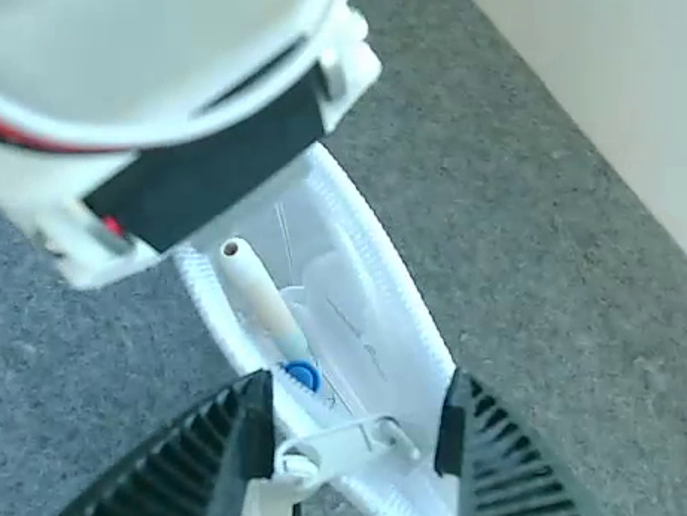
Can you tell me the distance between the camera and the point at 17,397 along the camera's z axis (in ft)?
0.96

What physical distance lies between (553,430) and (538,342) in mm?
50

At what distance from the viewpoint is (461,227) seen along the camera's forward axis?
16.08 inches

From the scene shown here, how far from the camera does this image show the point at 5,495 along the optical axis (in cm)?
27.4

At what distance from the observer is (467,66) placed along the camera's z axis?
18.91 inches

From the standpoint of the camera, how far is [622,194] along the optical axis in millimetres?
461

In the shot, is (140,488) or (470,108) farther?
(470,108)

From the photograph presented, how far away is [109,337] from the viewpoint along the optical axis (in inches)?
12.53

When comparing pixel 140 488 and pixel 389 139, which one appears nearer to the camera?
pixel 140 488

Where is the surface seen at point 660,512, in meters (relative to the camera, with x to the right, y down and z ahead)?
(0.165, 0.132, 0.354)

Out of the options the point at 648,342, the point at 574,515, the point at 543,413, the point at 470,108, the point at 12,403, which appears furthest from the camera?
the point at 470,108

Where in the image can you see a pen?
(260, 300)

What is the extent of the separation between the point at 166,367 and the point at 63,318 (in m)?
0.05

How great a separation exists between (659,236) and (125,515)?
0.44 meters

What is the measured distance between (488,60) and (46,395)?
14.46 inches

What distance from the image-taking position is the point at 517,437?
0.355ft

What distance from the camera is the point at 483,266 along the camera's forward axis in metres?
0.40

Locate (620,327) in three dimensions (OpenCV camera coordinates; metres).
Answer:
(0.165, 0.041, 0.405)
